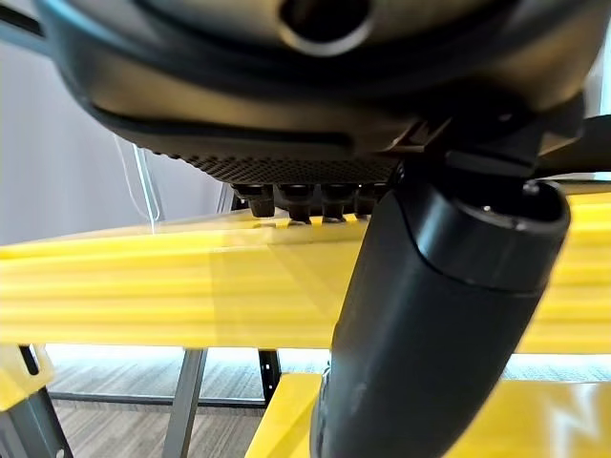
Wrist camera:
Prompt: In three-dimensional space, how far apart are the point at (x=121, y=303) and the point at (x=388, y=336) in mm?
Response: 140

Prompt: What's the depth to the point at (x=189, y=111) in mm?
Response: 50

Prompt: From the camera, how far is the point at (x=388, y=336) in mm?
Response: 62

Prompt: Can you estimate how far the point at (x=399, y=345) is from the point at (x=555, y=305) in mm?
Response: 82

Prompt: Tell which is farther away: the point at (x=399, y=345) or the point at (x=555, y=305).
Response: point at (x=555, y=305)

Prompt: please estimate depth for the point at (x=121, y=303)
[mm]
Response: 144

